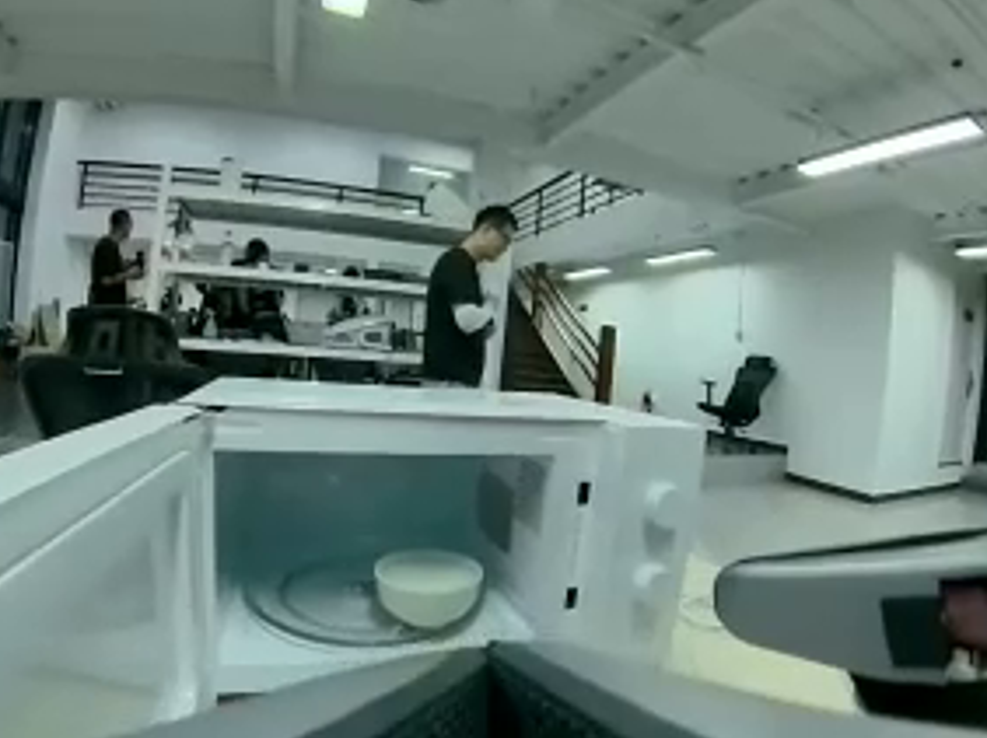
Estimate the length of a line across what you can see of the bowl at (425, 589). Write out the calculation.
Real size ≈ 9.8 cm
Edges: (376, 591), (481, 591)
Size in the image = 481 - 376 = 105 px
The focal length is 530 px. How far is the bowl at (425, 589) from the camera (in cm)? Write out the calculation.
Distance from the camera = focal length * real size / size in the image = 530 * 9.8 / 105 = 49.5 cm
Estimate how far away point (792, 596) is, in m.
0.145
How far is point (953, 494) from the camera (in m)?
4.678
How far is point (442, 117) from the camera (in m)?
3.690
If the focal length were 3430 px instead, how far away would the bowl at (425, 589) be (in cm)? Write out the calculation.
Distance from the camera = focal length * real size / size in the image = 3430 * 9.8 / 105 = 320.1 cm
